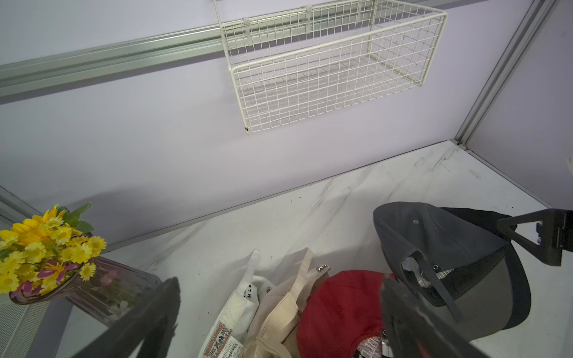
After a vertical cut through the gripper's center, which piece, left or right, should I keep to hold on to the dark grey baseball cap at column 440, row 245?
right
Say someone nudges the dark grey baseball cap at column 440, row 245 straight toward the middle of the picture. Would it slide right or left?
left
